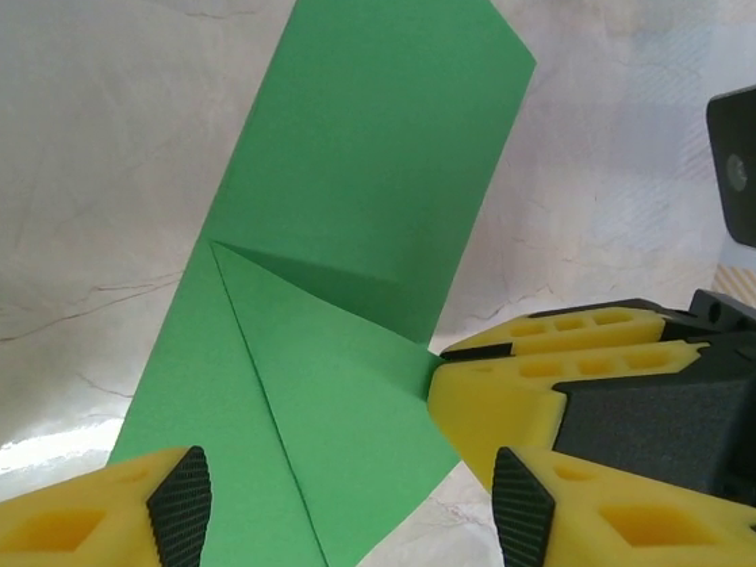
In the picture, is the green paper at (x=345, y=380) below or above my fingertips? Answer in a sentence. The green paper at (x=345, y=380) appears above the fingertips in the picture.
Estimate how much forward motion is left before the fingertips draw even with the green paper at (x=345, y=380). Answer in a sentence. Looking down the gripper's axis, the fingertips are behind the green paper at (x=345, y=380) by 5.8 cm.
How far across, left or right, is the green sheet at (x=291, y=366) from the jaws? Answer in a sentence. Compared with the fingertips, the green sheet at (x=291, y=366) sits off to the side by 1.5 cm left.
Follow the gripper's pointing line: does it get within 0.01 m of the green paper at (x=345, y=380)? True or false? False.
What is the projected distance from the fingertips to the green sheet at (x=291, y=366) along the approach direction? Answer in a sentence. The axial distance from the jaws to the green sheet at (x=291, y=366) is 4.9 cm.
